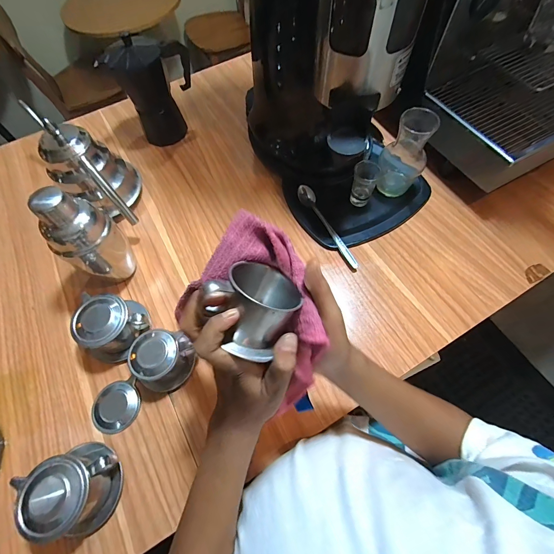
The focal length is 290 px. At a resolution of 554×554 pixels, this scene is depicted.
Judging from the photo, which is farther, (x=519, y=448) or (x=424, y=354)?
(x=424, y=354)

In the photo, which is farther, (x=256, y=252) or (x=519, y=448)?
(x=519, y=448)

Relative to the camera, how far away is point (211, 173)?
0.574m

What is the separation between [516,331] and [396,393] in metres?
1.402

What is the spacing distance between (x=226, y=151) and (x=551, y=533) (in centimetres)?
64.9

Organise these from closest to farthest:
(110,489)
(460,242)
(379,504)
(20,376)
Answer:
(379,504)
(110,489)
(20,376)
(460,242)

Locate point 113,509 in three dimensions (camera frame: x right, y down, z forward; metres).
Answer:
(-0.192, 0.274, 0.347)

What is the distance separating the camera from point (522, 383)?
4.135 feet

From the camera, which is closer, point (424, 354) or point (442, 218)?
point (424, 354)

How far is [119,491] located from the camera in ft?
1.162

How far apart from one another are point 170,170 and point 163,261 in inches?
8.02

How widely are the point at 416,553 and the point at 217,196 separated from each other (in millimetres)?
528

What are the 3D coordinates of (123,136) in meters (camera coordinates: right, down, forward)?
(-0.327, -0.299, 0.628)

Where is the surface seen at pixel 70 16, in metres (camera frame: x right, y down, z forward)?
(-1.028, -1.298, 1.468)

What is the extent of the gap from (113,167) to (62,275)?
19.9 cm

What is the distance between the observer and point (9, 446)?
380mm

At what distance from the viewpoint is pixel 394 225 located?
1.625ft

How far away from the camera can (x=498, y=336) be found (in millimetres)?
1346

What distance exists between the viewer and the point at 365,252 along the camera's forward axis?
1.601 feet

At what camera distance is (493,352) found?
1.327 m

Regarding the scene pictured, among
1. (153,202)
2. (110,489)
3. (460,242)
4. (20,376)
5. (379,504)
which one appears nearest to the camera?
(379,504)

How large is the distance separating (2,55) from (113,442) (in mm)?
1944

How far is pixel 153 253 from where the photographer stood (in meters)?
0.501
